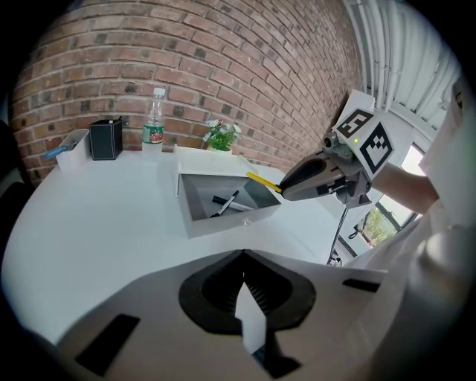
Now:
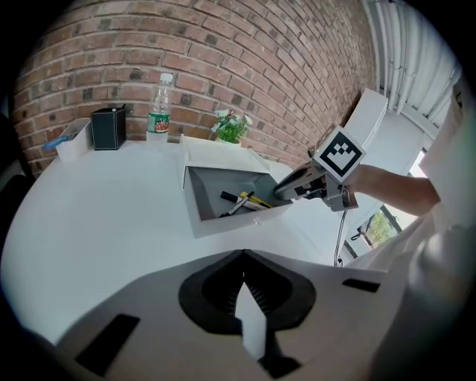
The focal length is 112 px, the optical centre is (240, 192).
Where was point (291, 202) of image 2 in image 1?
[279, 203]
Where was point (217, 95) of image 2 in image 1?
[207, 106]
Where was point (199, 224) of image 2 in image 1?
[191, 226]
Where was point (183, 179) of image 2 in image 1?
[177, 186]
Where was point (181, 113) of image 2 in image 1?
[175, 124]
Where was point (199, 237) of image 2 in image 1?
[191, 238]
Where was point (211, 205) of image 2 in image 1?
[204, 209]
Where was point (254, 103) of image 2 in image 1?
[243, 112]
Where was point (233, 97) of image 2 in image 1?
[222, 107]
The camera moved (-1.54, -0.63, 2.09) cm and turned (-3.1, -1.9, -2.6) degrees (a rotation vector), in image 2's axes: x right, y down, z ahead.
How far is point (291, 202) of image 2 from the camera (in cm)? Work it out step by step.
Same point in image 1: (279, 203)
Lens distortion: small
Without the rotation = (279, 203) rotated by (3.1, 1.9, 2.6) degrees = (283, 199)
Parallax in x = 283 - 291 = -8 px, too small to triangulate
Estimated depth ≈ 27.9 cm
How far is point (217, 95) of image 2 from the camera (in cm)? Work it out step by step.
Same point in image 1: (207, 106)
Lens distortion: too large to triangulate
Estimated depth ≈ 34.7 cm
